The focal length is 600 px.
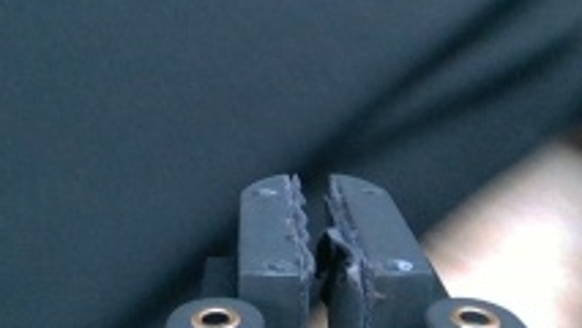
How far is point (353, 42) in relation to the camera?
173 millimetres

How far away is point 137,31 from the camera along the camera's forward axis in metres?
0.176

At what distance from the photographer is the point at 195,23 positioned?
0.580 ft

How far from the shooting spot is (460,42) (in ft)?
0.579

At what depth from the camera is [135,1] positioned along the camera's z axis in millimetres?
180

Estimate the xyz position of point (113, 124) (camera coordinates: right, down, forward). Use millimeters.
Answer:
(-50, -11, 165)

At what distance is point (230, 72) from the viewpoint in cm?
17.0

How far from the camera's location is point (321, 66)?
0.170 meters

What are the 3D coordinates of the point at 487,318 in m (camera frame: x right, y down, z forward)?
(0.024, 0.019, 0.074)

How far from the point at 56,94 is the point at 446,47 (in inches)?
4.45

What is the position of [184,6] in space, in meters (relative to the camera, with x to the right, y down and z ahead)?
(-0.032, -0.047, 0.179)

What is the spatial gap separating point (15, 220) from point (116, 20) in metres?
0.066

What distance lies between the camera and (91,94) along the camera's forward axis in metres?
0.169

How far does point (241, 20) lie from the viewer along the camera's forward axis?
0.580ft

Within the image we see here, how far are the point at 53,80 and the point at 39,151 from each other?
2.2 centimetres
